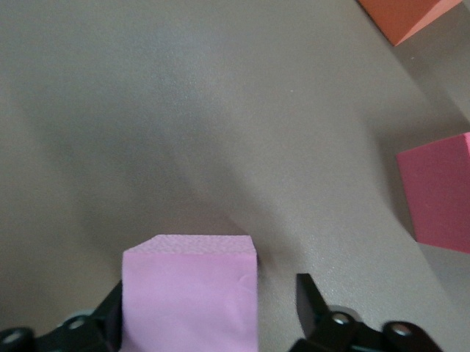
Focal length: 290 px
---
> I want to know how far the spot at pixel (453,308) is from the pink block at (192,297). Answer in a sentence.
distance from the spot at pixel (453,308) to the pink block at (192,297) is roughly 6.7 inches
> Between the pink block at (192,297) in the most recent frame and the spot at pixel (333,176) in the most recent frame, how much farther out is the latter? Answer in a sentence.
From the camera, the spot at pixel (333,176) in the most recent frame is more distant than the pink block at (192,297) in the most recent frame by 2.6 inches.
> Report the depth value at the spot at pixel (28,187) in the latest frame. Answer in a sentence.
Looking through the camera, the spot at pixel (28,187) in the latest frame is about 7.3 inches away.
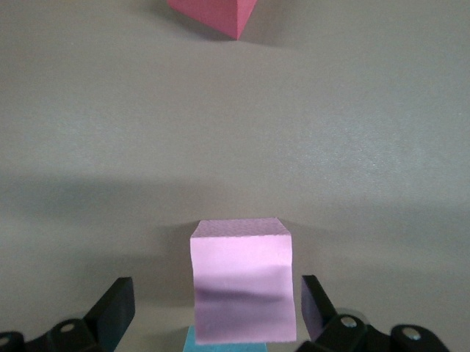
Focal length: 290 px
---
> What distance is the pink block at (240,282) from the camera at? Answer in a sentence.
Along the camera's viewing axis, the pink block at (240,282) is 6.3 inches out.
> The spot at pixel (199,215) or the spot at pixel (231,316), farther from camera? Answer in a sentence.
Between the spot at pixel (231,316) and the spot at pixel (199,215), the one that lies farther from the camera is the spot at pixel (199,215).
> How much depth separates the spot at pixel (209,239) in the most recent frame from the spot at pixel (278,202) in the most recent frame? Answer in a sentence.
Along the optical axis, the spot at pixel (278,202) in the most recent frame lies beyond the spot at pixel (209,239) in the most recent frame by 2.4 inches.
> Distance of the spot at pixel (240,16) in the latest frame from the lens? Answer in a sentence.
Along the camera's viewing axis, the spot at pixel (240,16) in the latest frame is 7.6 inches out.
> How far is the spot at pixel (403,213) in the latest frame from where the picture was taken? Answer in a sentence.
The photo places the spot at pixel (403,213) in the latest frame at a depth of 8.7 inches.
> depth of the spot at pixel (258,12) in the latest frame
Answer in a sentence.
The spot at pixel (258,12) in the latest frame appears at a camera distance of 8.6 inches.
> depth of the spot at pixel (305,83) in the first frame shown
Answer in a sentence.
Looking through the camera, the spot at pixel (305,83) in the first frame shown is about 7.6 inches away.
